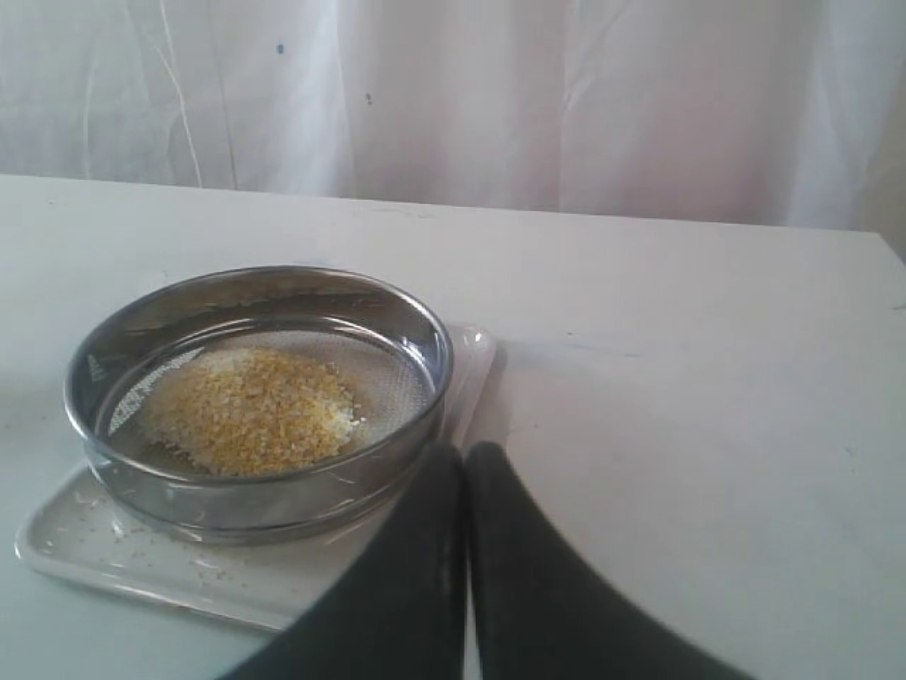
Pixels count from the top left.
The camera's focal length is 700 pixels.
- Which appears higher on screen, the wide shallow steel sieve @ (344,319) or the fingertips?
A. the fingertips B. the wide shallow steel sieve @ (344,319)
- B
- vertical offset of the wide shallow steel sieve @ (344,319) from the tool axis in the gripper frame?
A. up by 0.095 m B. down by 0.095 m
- B
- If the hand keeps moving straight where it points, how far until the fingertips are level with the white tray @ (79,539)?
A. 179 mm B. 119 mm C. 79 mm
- A
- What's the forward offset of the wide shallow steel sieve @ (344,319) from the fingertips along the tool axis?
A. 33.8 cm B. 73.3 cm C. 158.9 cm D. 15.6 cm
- A
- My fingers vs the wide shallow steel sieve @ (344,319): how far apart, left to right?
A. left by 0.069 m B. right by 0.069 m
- A
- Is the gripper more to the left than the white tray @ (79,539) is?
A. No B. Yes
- A
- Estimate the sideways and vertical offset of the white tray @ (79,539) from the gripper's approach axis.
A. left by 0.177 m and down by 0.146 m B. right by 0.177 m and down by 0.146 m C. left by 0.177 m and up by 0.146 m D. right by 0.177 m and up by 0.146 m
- A
